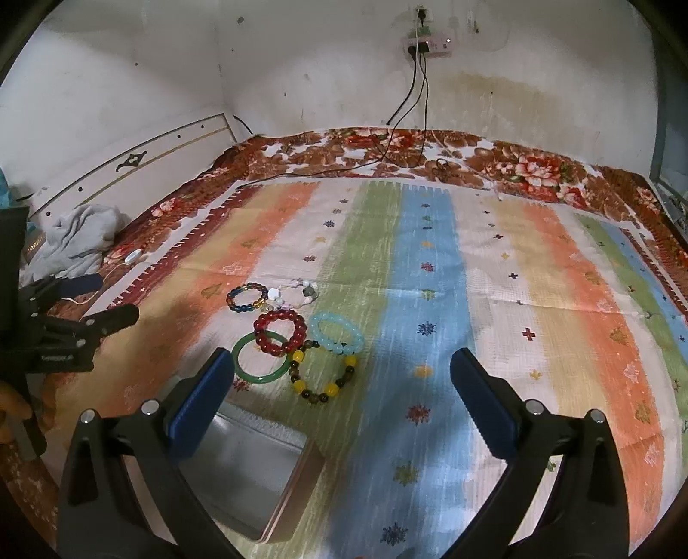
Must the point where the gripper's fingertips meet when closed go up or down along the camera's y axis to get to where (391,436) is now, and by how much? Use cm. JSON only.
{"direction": "down", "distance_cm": 10.8}

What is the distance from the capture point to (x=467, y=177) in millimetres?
703

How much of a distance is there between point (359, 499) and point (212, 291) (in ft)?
1.162

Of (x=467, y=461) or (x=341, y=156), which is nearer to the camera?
(x=467, y=461)

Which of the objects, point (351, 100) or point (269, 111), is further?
point (269, 111)

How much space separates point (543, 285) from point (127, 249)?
0.913 m

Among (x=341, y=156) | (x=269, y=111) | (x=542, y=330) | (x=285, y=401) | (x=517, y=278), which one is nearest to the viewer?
(x=285, y=401)

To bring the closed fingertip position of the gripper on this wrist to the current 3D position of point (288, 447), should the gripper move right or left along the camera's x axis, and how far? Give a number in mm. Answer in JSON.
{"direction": "left", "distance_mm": 39}

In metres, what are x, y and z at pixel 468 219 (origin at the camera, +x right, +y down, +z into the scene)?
(0.262, -0.123, 0.505)

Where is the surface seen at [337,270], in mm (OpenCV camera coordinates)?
(-11, -12, 408)

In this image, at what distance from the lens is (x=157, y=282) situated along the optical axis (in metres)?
0.415

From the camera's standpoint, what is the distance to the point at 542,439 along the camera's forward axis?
4.7cm

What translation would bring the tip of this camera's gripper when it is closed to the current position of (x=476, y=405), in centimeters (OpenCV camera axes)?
(4.8, 1.1, -4.8)

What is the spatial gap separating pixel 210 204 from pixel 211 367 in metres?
0.727

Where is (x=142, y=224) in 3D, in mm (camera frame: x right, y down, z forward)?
(-620, -167, 627)

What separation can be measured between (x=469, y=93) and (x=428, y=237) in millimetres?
769

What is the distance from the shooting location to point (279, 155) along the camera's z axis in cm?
90.8

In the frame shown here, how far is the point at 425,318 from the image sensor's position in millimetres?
318

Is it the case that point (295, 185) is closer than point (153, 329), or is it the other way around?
point (153, 329)

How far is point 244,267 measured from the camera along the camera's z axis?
1.415 ft

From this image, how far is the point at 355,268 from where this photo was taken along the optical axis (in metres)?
0.411

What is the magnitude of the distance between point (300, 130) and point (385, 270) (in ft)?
3.271

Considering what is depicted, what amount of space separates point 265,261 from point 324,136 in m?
0.803

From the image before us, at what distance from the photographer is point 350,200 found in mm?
605

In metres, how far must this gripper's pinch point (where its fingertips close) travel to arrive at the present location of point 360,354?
0.167

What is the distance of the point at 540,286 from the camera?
0.335 metres

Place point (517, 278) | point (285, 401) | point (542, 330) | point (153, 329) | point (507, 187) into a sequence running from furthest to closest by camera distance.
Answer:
1. point (507, 187)
2. point (517, 278)
3. point (153, 329)
4. point (542, 330)
5. point (285, 401)
